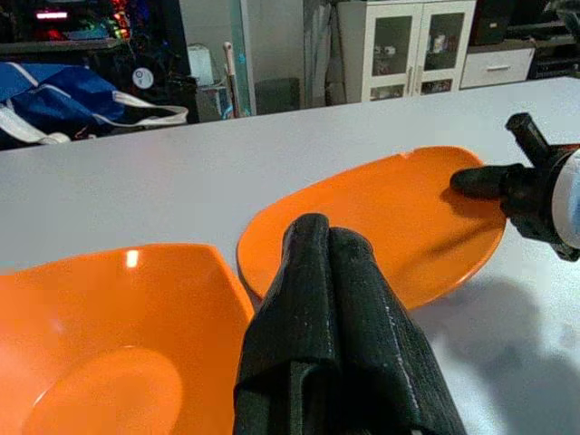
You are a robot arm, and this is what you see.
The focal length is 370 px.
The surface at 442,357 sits 0.232 metres from the camera.
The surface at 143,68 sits 0.891 metres from the camera.
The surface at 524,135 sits 0.227 metres from the camera.
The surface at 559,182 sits 0.207 metres from the camera.
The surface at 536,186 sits 0.224 metres from the camera.
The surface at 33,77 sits 0.689 metres from the camera.
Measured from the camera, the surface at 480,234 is 0.250 metres away.
